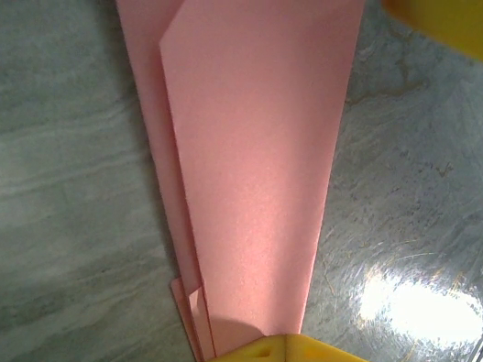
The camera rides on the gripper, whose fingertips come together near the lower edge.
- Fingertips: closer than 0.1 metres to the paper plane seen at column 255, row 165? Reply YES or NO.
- YES
